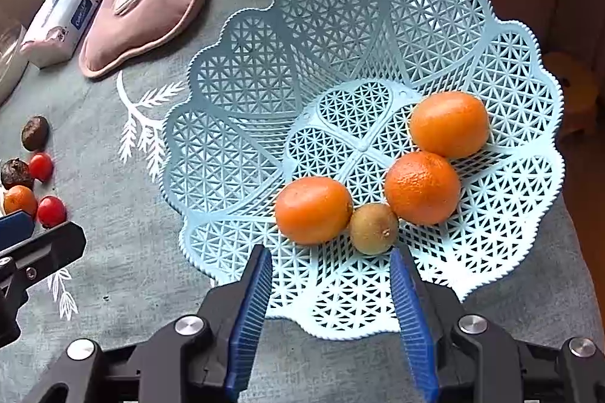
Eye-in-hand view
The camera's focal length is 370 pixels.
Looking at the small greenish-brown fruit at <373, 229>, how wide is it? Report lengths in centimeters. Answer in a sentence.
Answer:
From the image, the width of the small greenish-brown fruit at <373, 229> is estimated at 2.5 cm.
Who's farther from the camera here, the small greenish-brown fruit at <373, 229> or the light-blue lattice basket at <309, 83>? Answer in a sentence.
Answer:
Between the light-blue lattice basket at <309, 83> and the small greenish-brown fruit at <373, 229>, the one that lies farther from the camera is the light-blue lattice basket.
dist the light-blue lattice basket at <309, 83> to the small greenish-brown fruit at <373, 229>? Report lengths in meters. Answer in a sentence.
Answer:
The distance from the light-blue lattice basket at <309, 83> to the small greenish-brown fruit at <373, 229> is 0.118 m.
